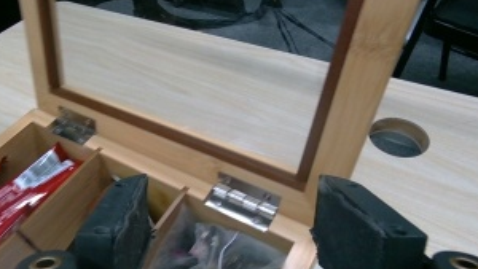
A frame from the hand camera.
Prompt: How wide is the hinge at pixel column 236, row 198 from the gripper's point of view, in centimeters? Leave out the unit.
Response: 1.9

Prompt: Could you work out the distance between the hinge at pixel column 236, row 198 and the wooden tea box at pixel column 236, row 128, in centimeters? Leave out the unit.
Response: 15.3

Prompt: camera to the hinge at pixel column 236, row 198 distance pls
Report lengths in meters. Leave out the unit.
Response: 0.195

